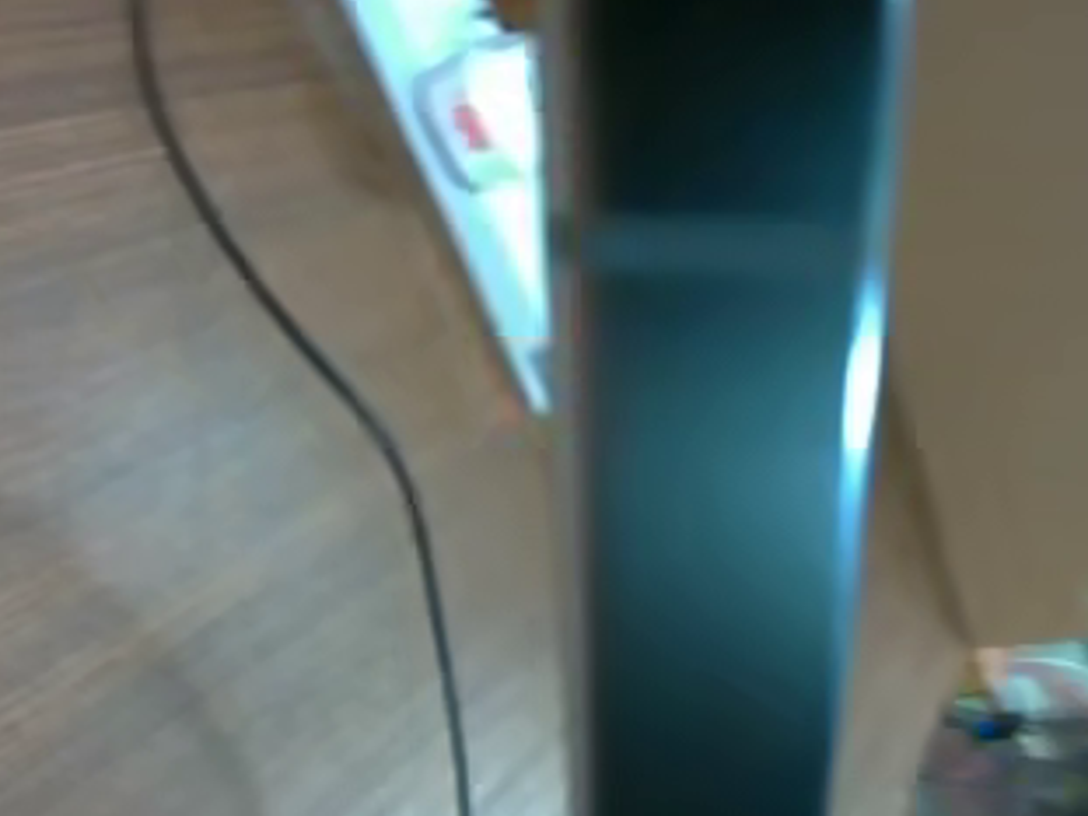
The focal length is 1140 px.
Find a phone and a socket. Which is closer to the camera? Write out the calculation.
Phone: at (711, 520), depth ≈ 5.0 cm
Socket: at (446, 131), depth ≈ 43.2 cm
Comparison: 5.0 < 43.2
Closer to the camera: phone
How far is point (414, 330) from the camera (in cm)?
44.5
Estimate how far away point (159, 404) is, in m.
0.347
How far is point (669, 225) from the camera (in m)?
0.045
